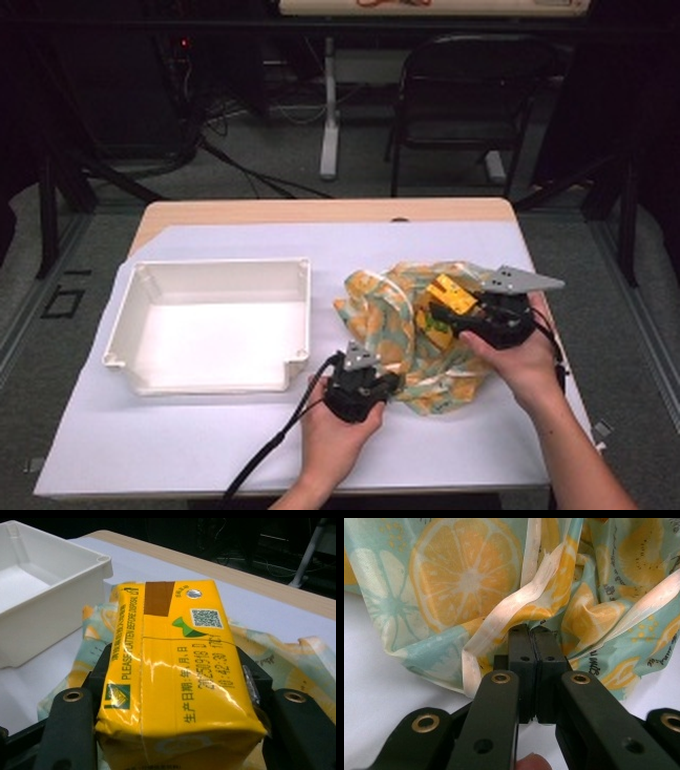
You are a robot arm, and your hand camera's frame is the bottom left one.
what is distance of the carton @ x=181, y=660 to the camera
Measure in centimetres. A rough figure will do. 8 centimetres
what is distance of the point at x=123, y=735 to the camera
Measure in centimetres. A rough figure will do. 6 centimetres
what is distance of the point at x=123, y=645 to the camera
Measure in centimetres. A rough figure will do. 8 centimetres
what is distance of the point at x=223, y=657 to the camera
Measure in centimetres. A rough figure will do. 8 centimetres
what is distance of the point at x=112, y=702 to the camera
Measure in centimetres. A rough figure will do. 7 centimetres
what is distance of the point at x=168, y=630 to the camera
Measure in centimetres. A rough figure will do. 8 centimetres
